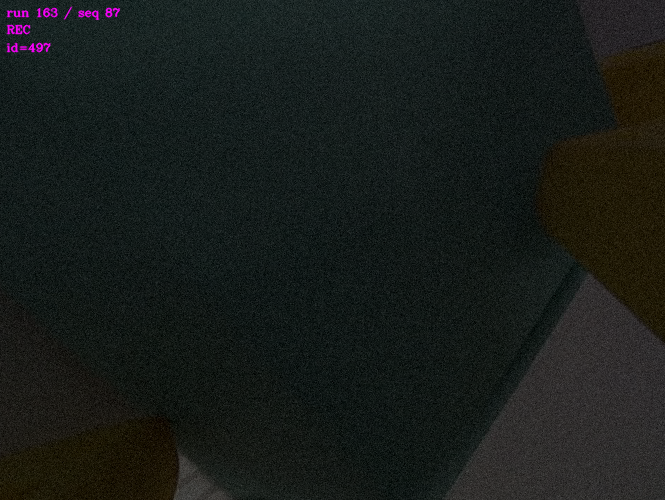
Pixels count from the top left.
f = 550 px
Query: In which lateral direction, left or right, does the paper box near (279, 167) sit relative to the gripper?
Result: left
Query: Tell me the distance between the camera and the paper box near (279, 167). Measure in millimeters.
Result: 76
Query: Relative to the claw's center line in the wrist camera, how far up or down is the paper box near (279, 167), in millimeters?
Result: 47 up
